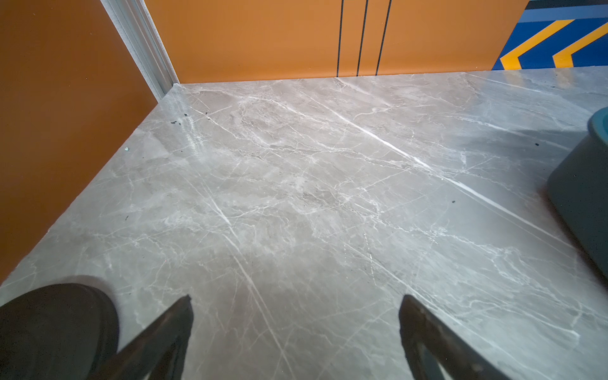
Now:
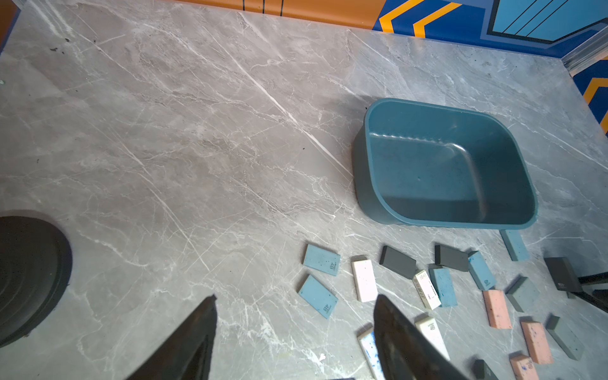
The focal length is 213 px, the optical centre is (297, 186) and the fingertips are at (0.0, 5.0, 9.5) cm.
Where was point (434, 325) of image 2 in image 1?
out of view
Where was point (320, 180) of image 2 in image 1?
[506, 253]
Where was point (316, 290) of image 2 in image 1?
out of view
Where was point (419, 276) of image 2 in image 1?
out of view
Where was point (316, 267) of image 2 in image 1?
out of view
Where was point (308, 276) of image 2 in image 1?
out of view
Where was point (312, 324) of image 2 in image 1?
out of view
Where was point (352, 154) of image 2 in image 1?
[551, 209]
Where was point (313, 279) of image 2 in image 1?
out of view
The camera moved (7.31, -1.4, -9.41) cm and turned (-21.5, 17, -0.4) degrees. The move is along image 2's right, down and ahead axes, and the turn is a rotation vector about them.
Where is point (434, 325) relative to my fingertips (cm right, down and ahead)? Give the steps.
In image 1: out of view, so can't triangulate
Estimated depth ~ 26.3 cm
Right of the camera ~ 17.0 cm
Down from the camera ~ 16.0 cm
Offset = (right, down, depth) - fingertips = (17.0, 16.0, 26.3) - (0.0, 5.0, 9.5) = (17.0, 11.0, 16.8) cm
If I closed now, would that point be between the fingertips? no
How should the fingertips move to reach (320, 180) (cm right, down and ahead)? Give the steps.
In image 1: (506, 253)
Lens distortion: small
Without the rotation = (506, 253) rotated by (21.5, -17, 0.4) degrees = (403, 167)
Shift in x = 403 - 320 = 83 px
Pixels from centre = 403 - 297 = 106 px
Depth = (focal length * move right - pixels from centre * move ahead) / shift = (213 * 7.31 - 106 * (-9.41)) / 83 = (1557.03 - (-997.46)) / 83 = 2554.49 / 83 = 30.8 cm
Right of the camera = (x - centre x) * depth / focal length = (320 - 297) * 30.8 / 213 = 3.3 cm
Down from the camera = (y - centre y) * depth / focal length = (180 - 186) * 30.8 / 213 = -0.9 cm
Offset = (right, down, depth) - fingertips = (3.3, -0.9, 30.8) - (0.0, 5.0, 9.5) = (3.3, -5.9, 21.3) cm
If I closed now, would that point be between the fingertips? no
